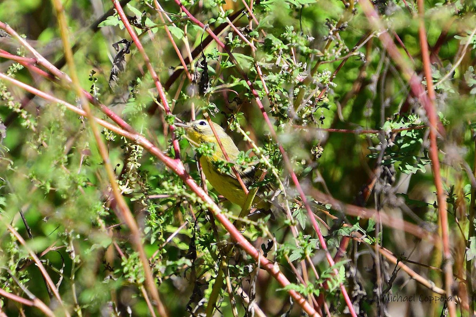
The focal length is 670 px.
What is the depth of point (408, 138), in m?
0.367
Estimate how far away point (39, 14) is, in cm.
54.5
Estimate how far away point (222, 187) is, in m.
0.475
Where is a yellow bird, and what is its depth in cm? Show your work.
Pixel: (221, 176)
Edge pixels: (192, 121), (272, 216)
Span in the image = √((272 − 192)² + (216 − 121)²) = 124 px
True span ≈ 9.0 cm
Depth = focal length × true span ÷ span in the image = 670 × 9.0 ÷ 124 = 48.6 cm
